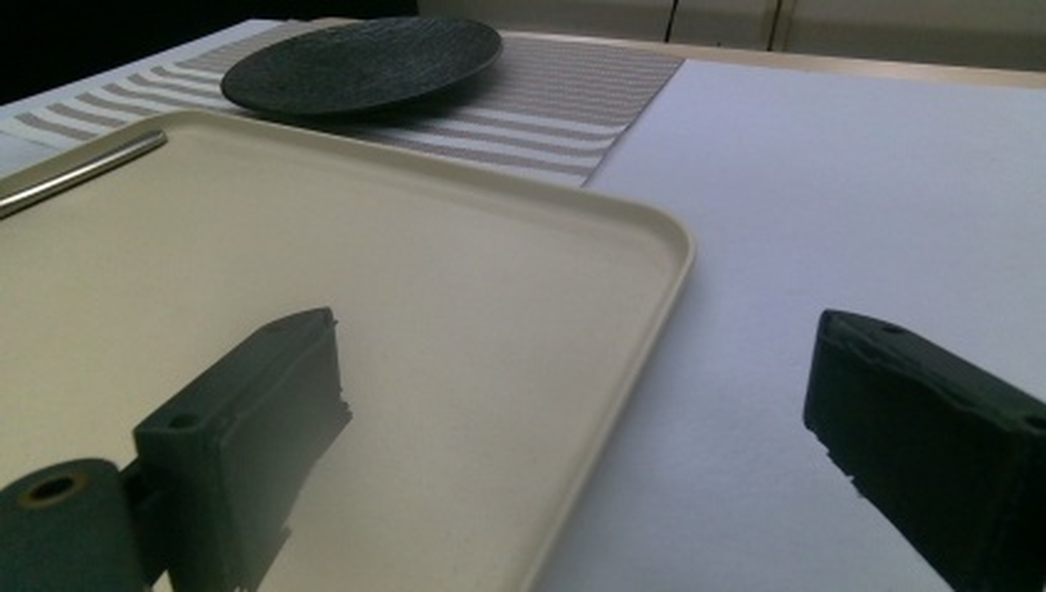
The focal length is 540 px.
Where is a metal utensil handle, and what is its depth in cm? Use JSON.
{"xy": [151, 141], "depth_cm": 34.6}
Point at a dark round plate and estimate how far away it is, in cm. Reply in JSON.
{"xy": [361, 67], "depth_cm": 42.2}
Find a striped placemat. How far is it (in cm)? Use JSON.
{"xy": [531, 119], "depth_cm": 33.7}
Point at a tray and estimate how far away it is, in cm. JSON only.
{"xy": [494, 277], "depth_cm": 22.3}
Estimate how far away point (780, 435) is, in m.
0.162
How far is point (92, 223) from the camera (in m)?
0.283
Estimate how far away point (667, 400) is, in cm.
17.5
